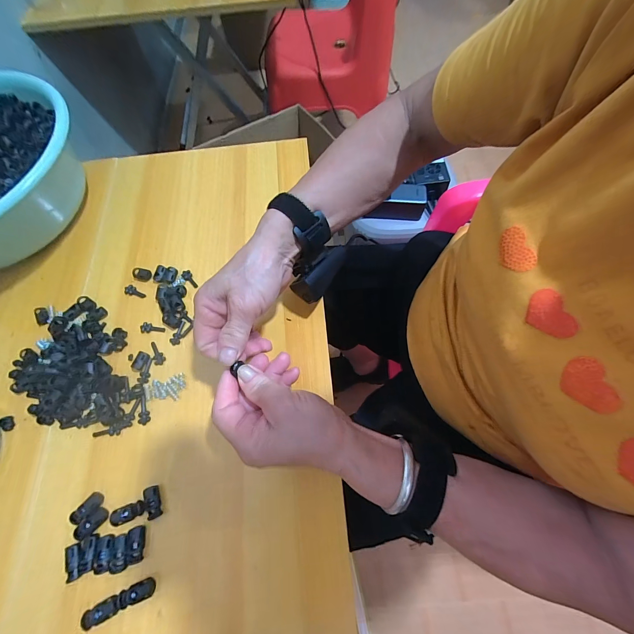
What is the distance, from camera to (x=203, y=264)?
0.39m

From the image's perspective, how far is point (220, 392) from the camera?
9.45 inches

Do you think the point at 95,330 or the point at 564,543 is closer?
the point at 564,543

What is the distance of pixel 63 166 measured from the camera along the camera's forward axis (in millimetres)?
404

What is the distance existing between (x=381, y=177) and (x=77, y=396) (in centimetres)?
38.8

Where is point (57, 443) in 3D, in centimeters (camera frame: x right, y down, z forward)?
(-26.6, 13.0, 30.2)

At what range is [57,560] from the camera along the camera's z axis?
10.32 inches

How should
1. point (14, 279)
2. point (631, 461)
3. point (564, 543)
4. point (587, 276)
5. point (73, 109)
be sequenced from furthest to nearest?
1. point (73, 109)
2. point (14, 279)
3. point (564, 543)
4. point (587, 276)
5. point (631, 461)

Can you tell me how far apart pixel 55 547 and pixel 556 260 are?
18.24 inches

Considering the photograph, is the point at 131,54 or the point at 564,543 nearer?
the point at 564,543

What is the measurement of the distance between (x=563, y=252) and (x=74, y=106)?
1135mm

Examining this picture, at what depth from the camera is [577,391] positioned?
0.547 ft

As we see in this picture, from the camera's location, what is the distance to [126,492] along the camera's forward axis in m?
0.28

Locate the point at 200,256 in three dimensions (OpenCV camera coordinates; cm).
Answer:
(-15.5, -8.0, 39.1)

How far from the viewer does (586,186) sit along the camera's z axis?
0.539 feet

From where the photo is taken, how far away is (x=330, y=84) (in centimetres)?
92.1

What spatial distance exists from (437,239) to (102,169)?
52.3cm

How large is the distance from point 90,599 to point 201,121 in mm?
1487

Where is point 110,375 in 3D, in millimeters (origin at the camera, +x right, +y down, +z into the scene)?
(-223, 63, 317)

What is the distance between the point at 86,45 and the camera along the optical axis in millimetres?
1065

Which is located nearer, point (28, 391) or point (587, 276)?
point (587, 276)

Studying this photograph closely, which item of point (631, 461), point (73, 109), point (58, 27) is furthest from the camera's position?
point (73, 109)

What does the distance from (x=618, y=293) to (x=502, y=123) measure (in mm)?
138
